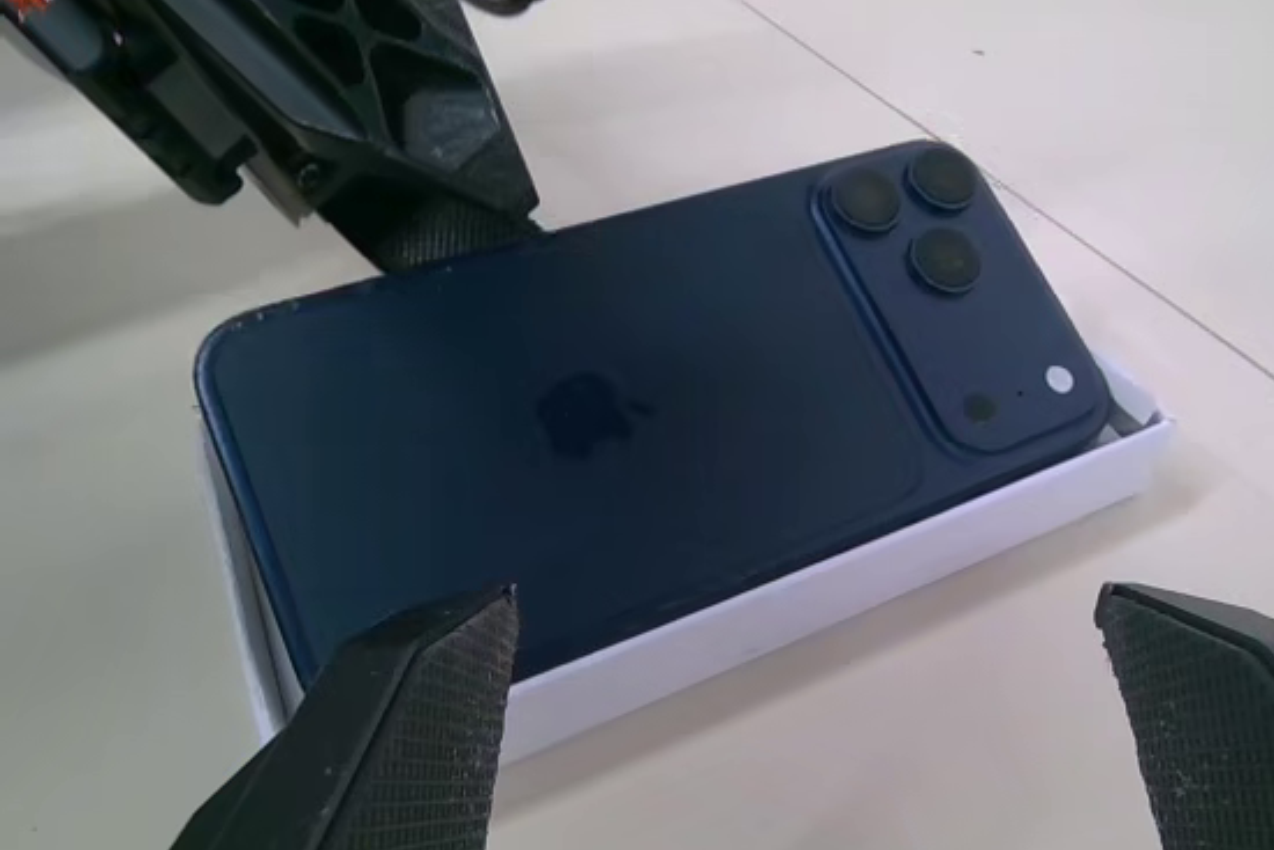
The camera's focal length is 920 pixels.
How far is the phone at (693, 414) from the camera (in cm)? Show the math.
Physical span ≈ 16.0 cm
Edge pixels: (245, 531), (1066, 318)
Apparent span = √((1066 − 245)² + (531 − 318)²) = 848 px
Depth = focal length × physical span ÷ apparent span = 920 × 16.0 ÷ 848 = 17.4 cm
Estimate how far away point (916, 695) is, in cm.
16.8
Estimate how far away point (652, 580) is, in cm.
15.1
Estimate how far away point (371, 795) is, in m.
0.064
